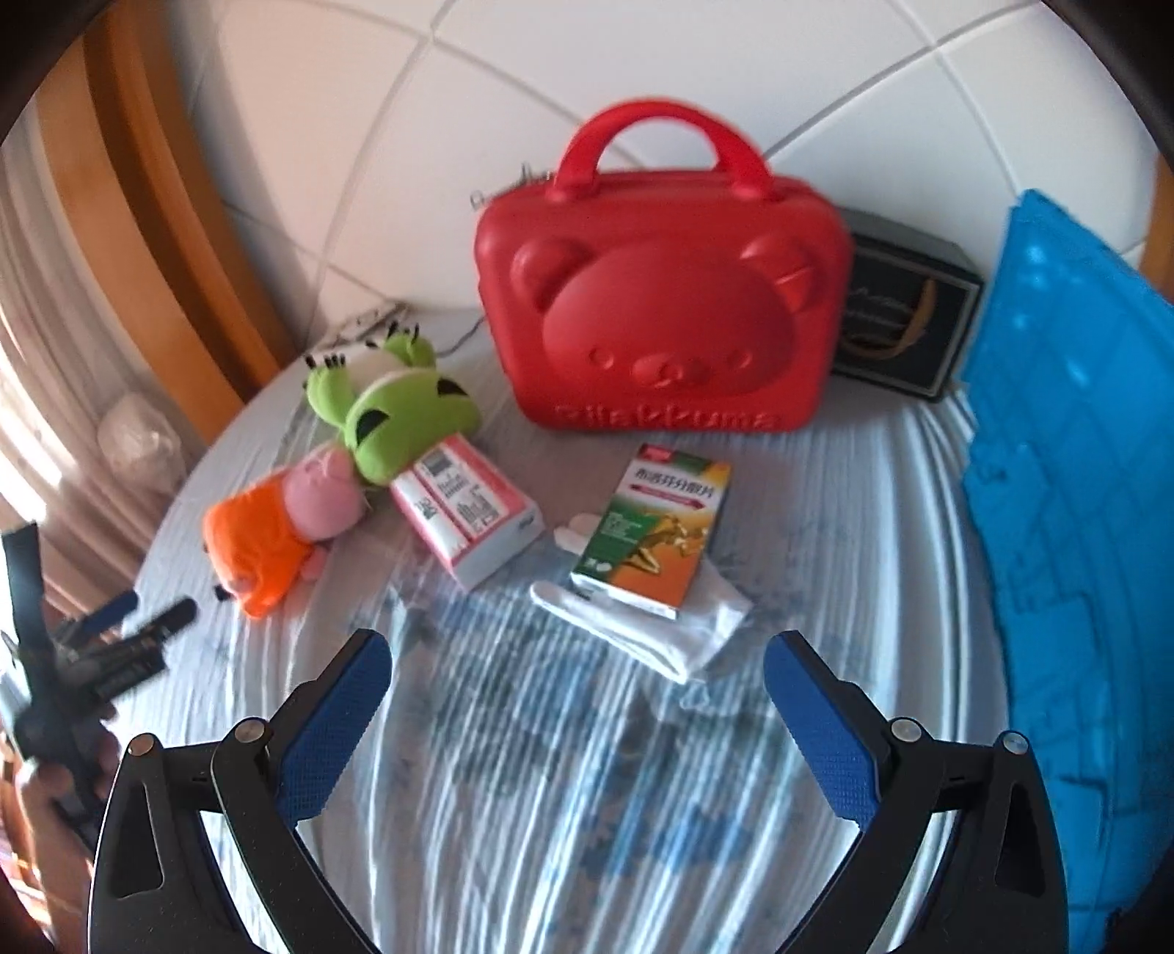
Question: Do you know how wide the pink tissue pack is? A rough figure will do.
Answer: 8 cm

Question: What's the distance from my viewpoint to the green-orange medicine box near column 654, row 536? A rough figure will do.
Answer: 32 cm

Question: I'd like the distance from the camera to the orange dress. A rough figure will do.
Answer: 34 cm

Question: Is the red bear-face case or the pink tissue pack the nearer one?
Answer: the red bear-face case

Question: What distance is the black box near column 903, row 323 from the camera at? A rough figure will do.
Answer: 34 cm

Question: In terms of distance to the camera, which is greater: the wrinkled pale blue cloth or the green frog plush?
Answer: the green frog plush

